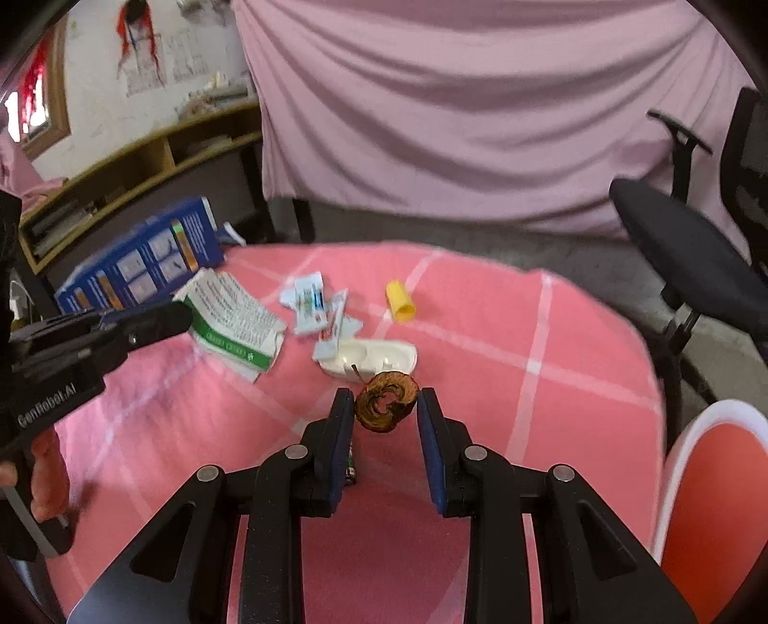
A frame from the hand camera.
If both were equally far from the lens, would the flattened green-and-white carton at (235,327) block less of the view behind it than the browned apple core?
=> no
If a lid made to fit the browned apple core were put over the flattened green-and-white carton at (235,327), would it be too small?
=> yes
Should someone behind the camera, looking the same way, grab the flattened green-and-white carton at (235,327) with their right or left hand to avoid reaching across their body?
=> left
